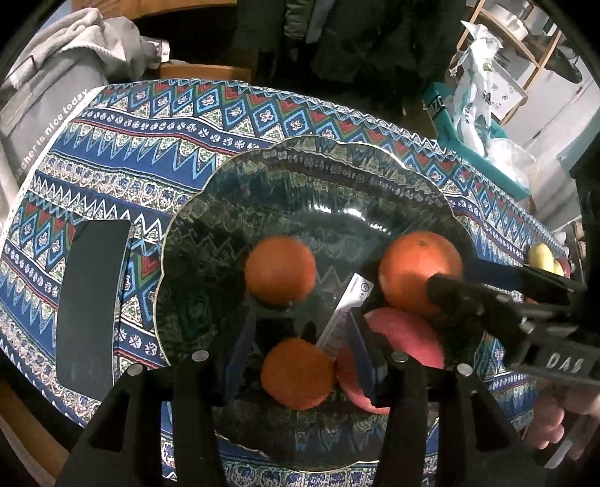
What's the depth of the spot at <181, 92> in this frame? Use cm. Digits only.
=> 20
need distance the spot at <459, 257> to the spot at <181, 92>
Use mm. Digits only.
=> 338
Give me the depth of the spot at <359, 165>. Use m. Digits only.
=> 0.18
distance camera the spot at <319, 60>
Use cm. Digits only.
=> 32
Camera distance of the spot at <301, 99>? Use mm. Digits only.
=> 225
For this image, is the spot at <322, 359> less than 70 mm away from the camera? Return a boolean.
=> False
